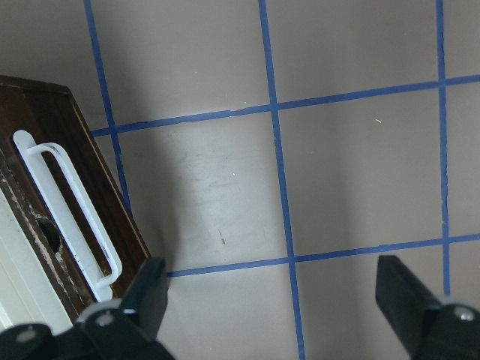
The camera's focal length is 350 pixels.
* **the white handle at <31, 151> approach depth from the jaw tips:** 0.202 meters
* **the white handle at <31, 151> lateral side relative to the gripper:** Left
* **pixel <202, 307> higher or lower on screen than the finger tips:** Lower
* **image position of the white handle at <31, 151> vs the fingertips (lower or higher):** Higher
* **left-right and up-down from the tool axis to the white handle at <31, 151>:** Left by 0.235 meters, up by 0.024 meters
